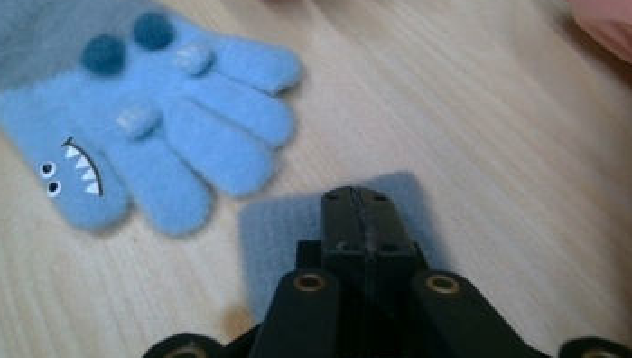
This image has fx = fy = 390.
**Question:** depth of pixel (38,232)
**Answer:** 12.6 centimetres

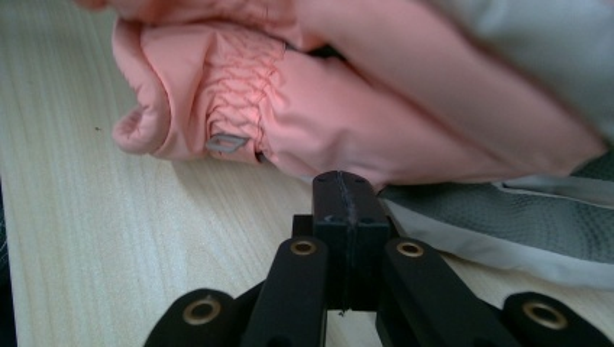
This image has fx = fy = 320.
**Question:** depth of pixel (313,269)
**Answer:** 6.3 centimetres

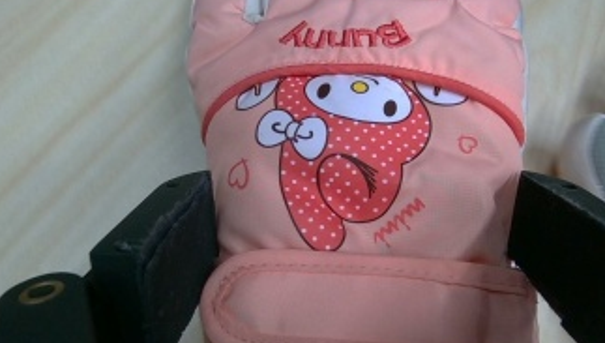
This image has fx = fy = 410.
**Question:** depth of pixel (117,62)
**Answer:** 15.6 centimetres

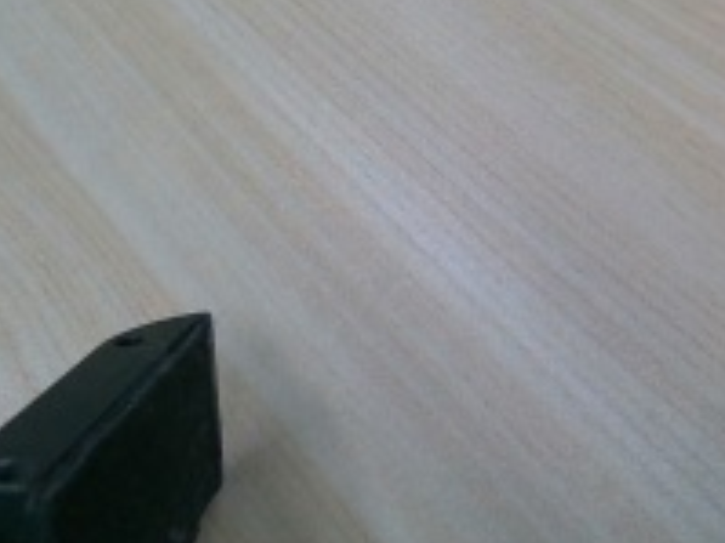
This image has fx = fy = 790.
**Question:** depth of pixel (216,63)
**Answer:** 14.2 centimetres

